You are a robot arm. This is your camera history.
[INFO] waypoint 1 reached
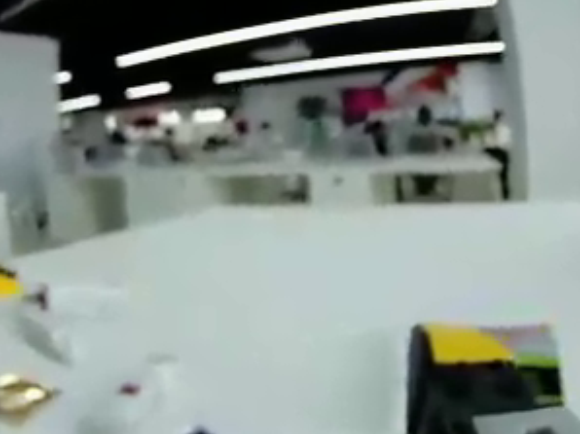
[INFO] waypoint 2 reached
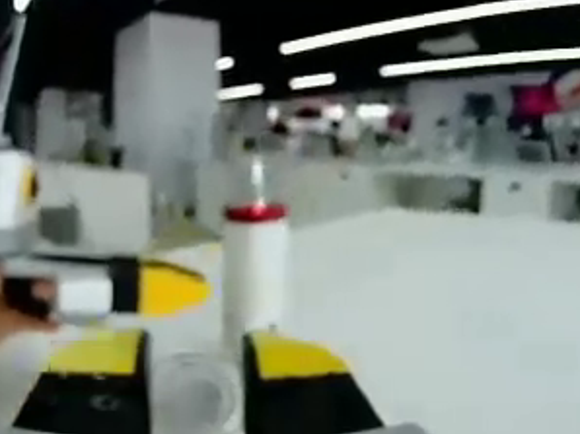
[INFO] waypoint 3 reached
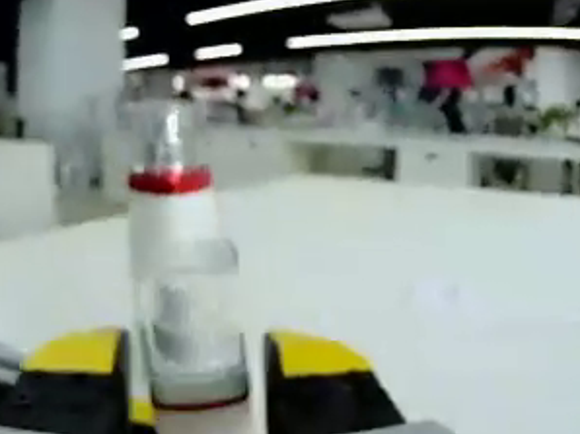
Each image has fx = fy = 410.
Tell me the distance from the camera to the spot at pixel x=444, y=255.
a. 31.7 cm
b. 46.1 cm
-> b. 46.1 cm
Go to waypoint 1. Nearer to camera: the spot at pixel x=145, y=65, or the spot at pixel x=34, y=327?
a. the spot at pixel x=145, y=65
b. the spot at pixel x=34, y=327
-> b. the spot at pixel x=34, y=327
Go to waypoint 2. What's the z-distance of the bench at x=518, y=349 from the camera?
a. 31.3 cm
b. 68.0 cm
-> a. 31.3 cm
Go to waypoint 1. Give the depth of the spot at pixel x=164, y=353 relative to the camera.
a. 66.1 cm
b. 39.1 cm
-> b. 39.1 cm
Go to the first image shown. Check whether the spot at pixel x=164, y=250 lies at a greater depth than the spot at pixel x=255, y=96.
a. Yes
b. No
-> b. No
